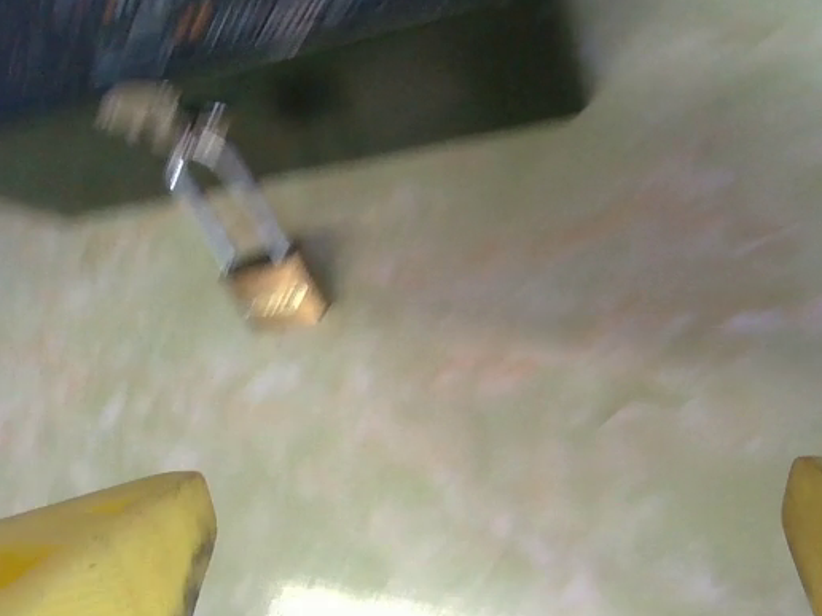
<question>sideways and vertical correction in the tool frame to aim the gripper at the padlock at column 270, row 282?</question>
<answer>Left by 7.5 centimeters, down by 2.6 centimeters.</answer>
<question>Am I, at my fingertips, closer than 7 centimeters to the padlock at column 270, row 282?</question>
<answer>No.</answer>
